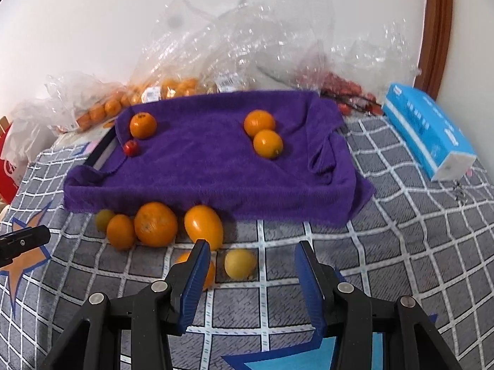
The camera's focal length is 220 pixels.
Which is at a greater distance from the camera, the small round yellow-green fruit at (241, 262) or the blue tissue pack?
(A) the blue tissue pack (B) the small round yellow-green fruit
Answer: A
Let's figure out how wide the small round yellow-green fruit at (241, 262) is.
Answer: 2.5 cm
